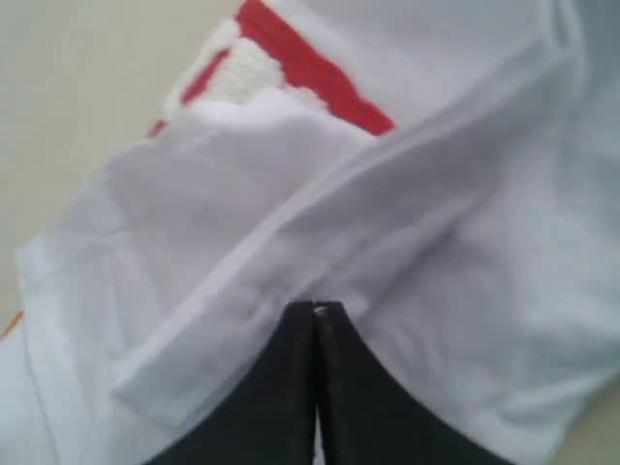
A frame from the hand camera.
(1) How far back from the lens is the fabric at pixel (325, 257) (inches)? Digits only.
Solution: 5.4
(2) Which has the lower depth value, the spot at (455, 216) or the spot at (75, 55)?
Solution: spot at (455, 216)
(3) Is the spot at (298, 139) more remote from the camera than the spot at (51, 299)?
Solution: no
(4) Along the viewing direction, how far away is the spot at (480, 125) (inches)? Digits only.
Solution: 5.1
(5) what is distance between the spot at (468, 430) and the fabric at pixel (325, 257)
Measure in inches. Digits only.
Solution: 2.3
(6) Find the distance between the spot at (463, 317) and the camera. Measure in inches. Digits only.
Solution: 5.1
(7) how far the spot at (75, 55) from the spot at (51, 299)
Measure in inches. Digits only.
Solution: 5.8
